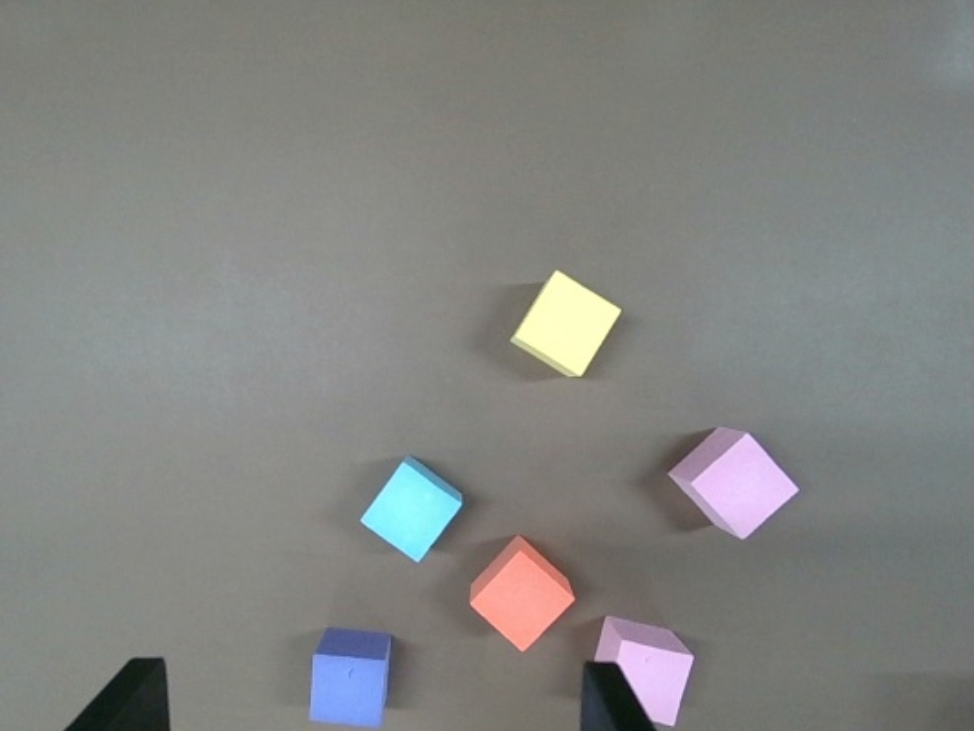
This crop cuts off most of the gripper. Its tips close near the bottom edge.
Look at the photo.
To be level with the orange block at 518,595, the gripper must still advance 399 millimeters.
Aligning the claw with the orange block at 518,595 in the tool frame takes 91 millimeters right and 103 millimeters down.
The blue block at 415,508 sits 407 millimeters from the gripper's fingertips.
